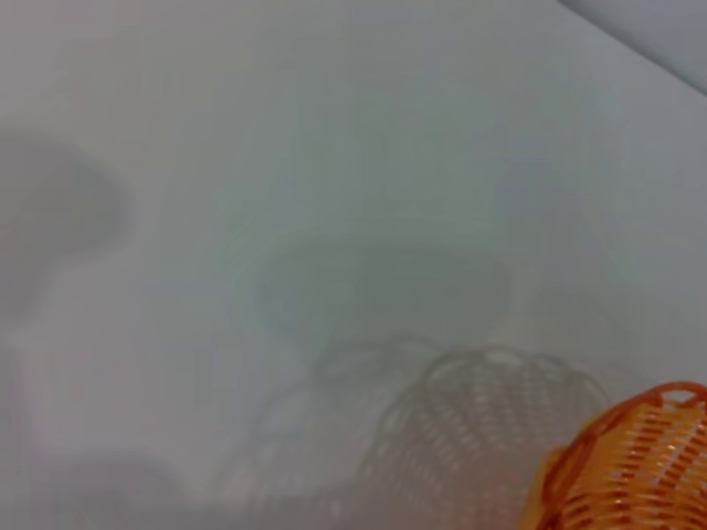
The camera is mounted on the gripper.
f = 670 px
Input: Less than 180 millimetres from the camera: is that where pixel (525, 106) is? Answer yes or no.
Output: no
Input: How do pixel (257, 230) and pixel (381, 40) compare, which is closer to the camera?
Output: pixel (257, 230)
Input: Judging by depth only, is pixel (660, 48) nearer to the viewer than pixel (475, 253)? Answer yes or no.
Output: no
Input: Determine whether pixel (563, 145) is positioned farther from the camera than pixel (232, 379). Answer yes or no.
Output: yes
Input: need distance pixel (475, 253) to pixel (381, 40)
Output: about 91 millimetres
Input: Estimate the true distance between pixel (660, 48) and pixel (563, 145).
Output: about 145 millimetres
